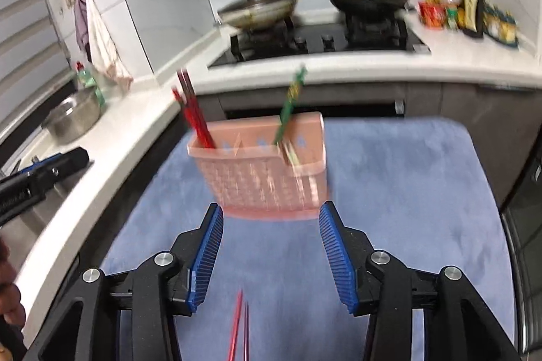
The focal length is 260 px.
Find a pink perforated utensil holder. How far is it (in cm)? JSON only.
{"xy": [247, 174], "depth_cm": 34.2}
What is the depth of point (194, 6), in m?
1.01
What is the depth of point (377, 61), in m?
0.65
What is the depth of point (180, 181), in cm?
52.2
